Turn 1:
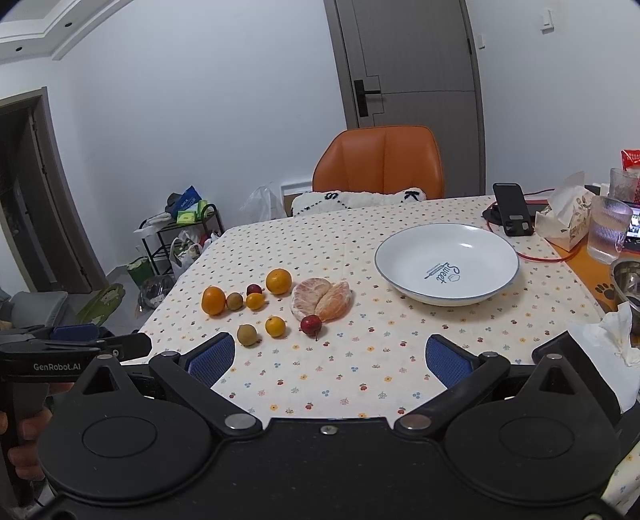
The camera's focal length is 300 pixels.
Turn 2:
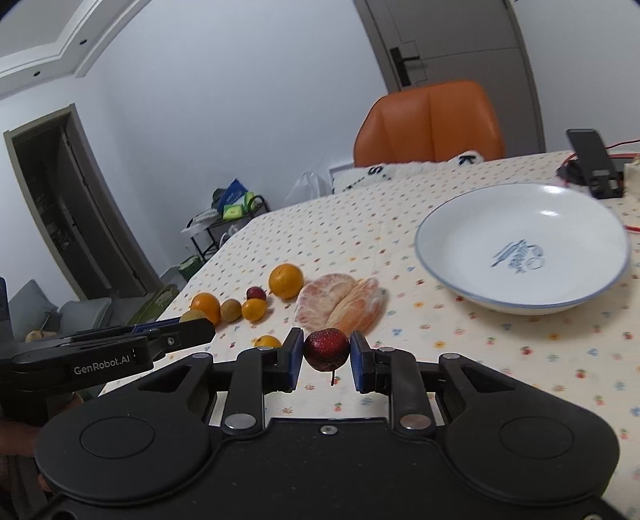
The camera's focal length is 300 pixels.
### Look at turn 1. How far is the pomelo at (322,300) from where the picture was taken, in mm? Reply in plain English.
Its depth is about 395 mm.

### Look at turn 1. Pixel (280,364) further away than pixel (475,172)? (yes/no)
No.

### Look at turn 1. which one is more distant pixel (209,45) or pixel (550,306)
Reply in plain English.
I'd go with pixel (209,45).

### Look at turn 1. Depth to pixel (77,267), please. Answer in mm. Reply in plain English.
It's 2115 mm away.

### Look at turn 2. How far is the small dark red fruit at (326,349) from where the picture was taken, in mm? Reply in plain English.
Roughly 122 mm.

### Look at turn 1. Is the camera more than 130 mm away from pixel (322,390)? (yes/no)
Yes.

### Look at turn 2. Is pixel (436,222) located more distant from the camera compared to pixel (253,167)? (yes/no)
No.

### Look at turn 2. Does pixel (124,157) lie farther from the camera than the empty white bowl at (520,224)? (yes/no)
Yes.

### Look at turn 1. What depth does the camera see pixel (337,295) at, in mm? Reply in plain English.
Roughly 383 mm.

